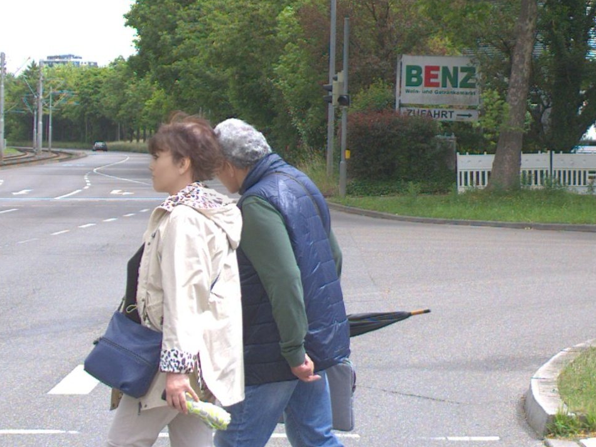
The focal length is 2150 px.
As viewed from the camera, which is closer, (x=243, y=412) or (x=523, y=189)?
(x=243, y=412)

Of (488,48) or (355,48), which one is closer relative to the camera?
(488,48)

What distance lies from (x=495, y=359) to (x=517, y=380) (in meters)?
1.21

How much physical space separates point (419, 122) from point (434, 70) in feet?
6.73

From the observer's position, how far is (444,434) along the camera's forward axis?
11.6 metres

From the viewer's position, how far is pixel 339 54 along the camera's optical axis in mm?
59024

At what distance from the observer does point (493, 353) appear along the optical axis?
15477 millimetres

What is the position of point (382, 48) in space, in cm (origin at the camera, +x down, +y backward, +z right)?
(-474, -5873, 230)

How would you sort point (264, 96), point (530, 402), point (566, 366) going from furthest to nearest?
point (264, 96)
point (566, 366)
point (530, 402)

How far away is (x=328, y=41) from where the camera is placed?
61.4 metres

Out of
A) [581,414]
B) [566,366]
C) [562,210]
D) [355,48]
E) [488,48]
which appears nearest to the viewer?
[581,414]

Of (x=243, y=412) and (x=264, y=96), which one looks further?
(x=264, y=96)

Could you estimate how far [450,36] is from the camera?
52490mm

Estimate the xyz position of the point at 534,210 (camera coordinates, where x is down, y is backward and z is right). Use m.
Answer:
(-0.26, -41.58, 4.58)

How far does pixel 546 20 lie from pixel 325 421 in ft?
130

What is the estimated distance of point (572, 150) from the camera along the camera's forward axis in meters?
49.1

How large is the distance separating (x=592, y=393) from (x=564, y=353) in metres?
3.61

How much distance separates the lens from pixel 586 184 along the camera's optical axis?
161 feet

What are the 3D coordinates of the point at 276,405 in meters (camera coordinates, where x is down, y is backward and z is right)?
(0.61, -7.32, -0.07)

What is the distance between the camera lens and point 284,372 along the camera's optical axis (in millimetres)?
7389

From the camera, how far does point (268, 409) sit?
7185 mm

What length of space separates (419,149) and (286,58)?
12.5 m

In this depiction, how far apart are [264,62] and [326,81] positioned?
15127 millimetres
